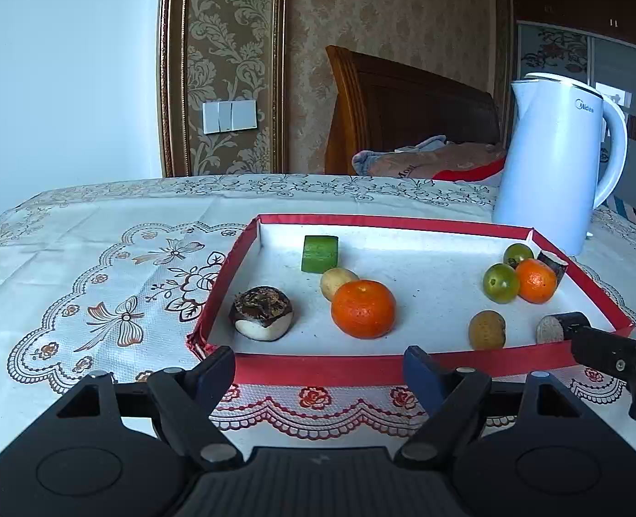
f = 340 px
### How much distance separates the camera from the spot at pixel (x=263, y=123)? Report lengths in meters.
0.995

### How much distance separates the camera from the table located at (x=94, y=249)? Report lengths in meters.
0.340

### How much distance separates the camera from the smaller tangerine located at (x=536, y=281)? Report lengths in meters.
0.254

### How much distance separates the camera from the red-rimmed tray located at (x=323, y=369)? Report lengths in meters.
0.175

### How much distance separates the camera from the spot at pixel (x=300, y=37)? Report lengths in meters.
1.007

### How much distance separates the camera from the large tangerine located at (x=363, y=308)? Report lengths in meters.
0.217

